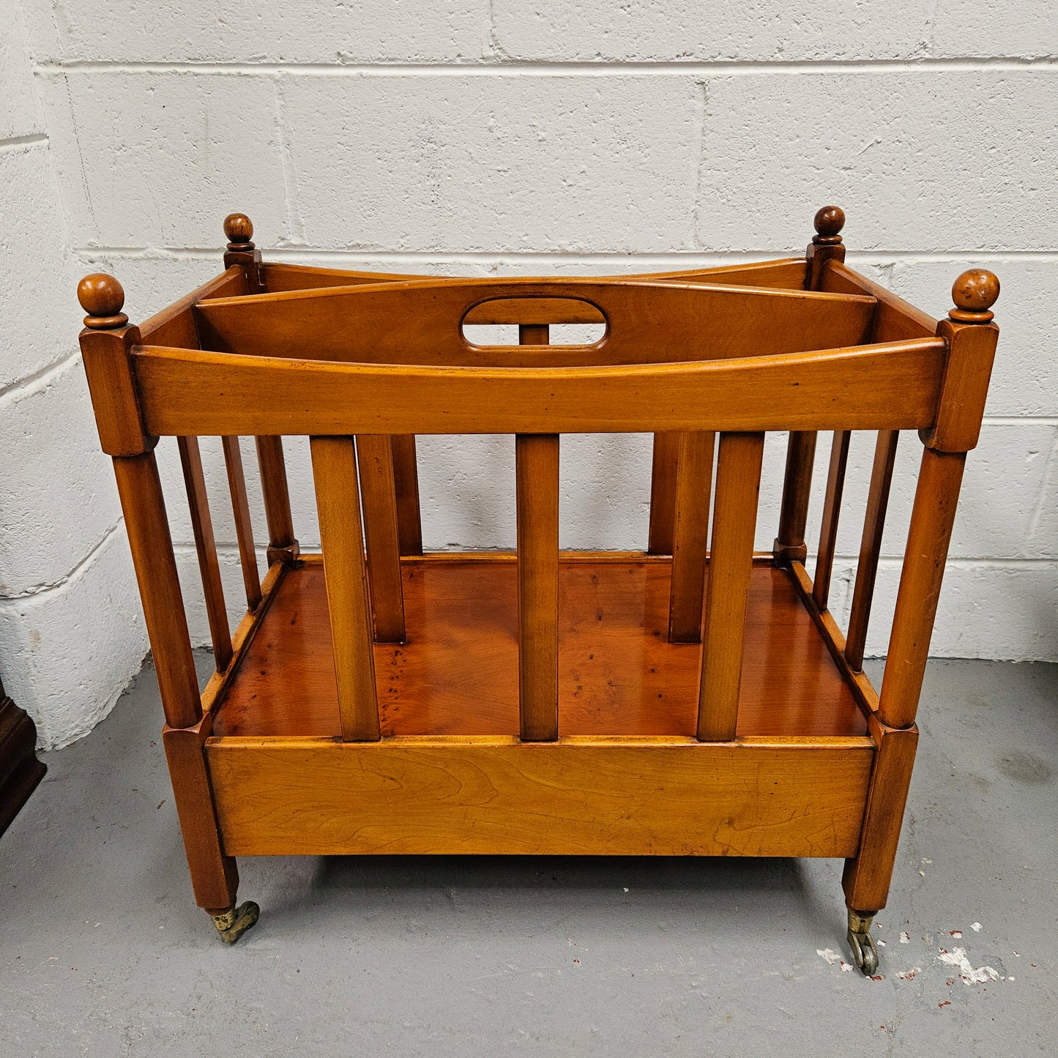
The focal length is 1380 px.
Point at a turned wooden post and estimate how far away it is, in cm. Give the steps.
Pixel: (922, 581)
Endpoints: (863, 914), (980, 269)
Span in pixels = √((980 - 863)² + (914 - 269)²) = 656 px
True span ≈ 36.7 cm
Depth = focal length × true span / span in pixels = 1380 × 36.7 / 656 = 77.2 cm
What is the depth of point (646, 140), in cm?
103.1
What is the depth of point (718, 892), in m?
0.924
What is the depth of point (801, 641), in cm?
95.5
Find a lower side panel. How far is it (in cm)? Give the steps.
Pixel: (539, 794)
Endpoints: (216, 794), (861, 794)
Span in pixels = 861 - 216 = 645 px
True span ≈ 39.1 cm
Depth = focal length × true span / span in pixels = 1380 × 39.1 / 645 = 83.7 cm
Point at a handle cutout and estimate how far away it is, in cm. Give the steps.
Pixel: (537, 313)
Endpoints: (463, 321), (605, 321)
Span in pixels = 605 - 463 = 142 px
True span ≈ 10.1 cm
Depth = focal length × true span / span in pixels = 1380 × 10.1 / 142 = 98.2 cm
